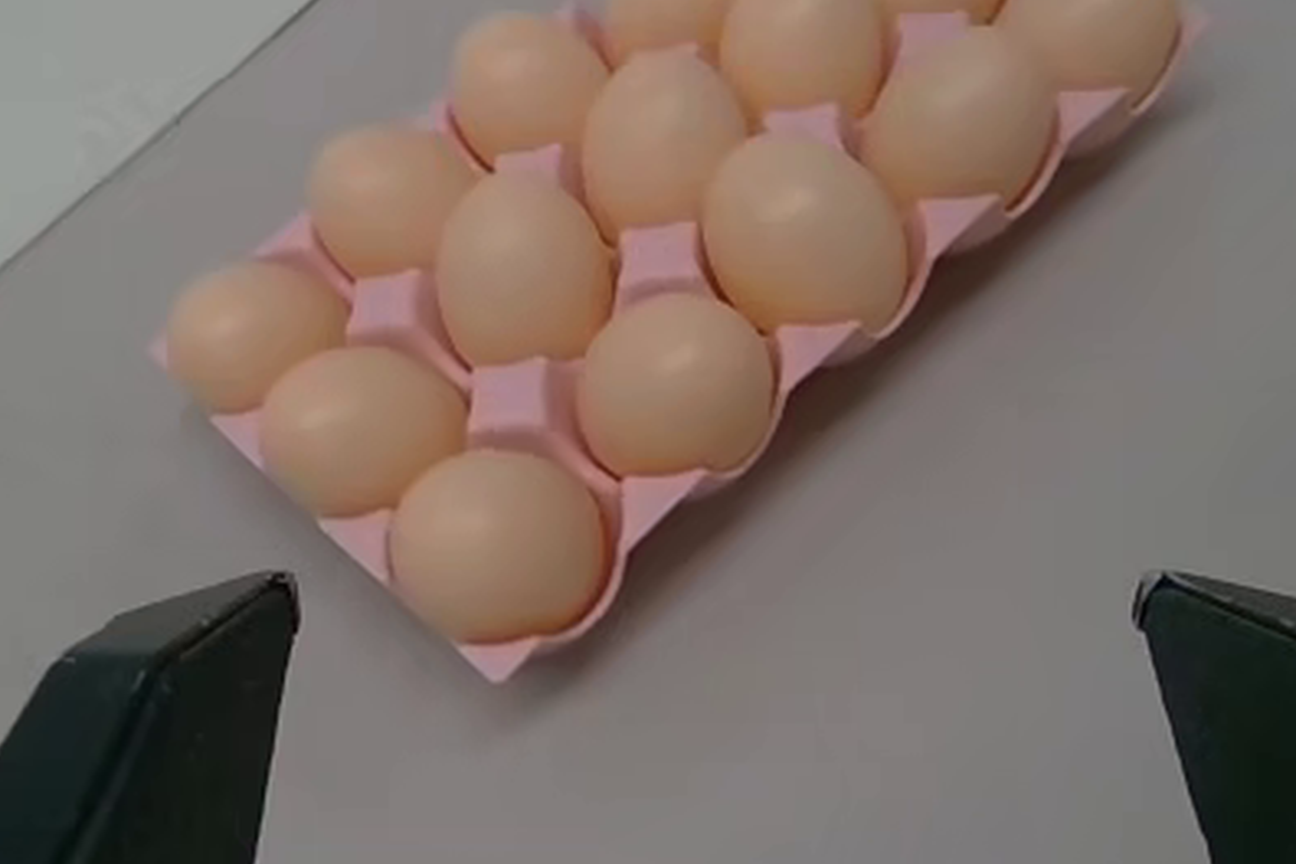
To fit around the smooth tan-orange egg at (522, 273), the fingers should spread 0.038 metres.
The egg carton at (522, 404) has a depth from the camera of 0.267 metres.
